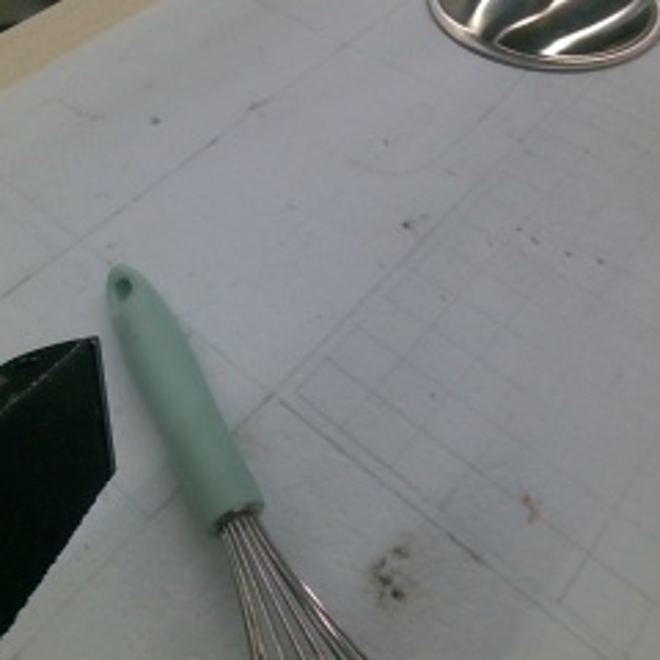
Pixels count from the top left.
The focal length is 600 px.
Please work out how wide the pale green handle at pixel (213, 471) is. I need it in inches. 0.9 inches.
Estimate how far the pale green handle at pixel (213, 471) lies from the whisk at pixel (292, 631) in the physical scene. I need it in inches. 2.3 inches.
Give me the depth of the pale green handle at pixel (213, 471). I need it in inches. 7.8 inches.
